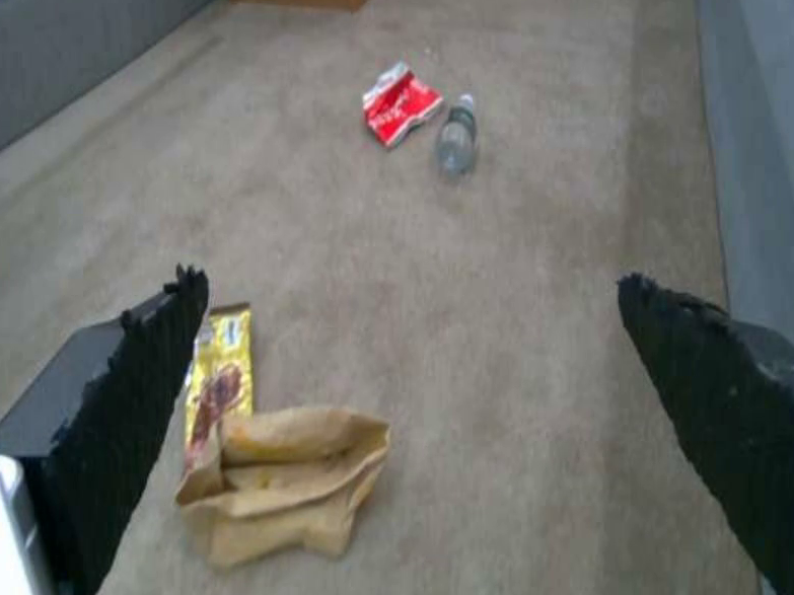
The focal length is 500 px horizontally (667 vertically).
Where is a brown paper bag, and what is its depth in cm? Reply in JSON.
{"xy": [285, 477], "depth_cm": 44.5}
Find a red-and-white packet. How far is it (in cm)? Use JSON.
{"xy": [400, 102], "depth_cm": 91.4}
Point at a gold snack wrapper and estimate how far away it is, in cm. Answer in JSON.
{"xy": [221, 374], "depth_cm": 55.3}
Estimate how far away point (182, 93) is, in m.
1.08
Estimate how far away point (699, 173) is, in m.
0.76
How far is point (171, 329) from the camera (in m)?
0.10
